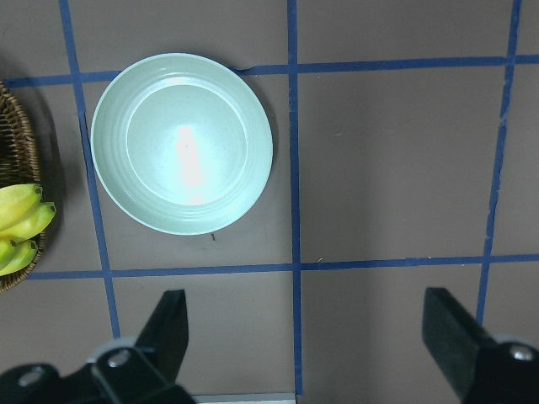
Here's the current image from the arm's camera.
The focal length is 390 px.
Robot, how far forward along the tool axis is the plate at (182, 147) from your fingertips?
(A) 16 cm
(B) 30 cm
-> (B)
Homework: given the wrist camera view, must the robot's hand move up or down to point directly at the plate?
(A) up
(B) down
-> (A)
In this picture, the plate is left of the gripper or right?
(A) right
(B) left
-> (B)
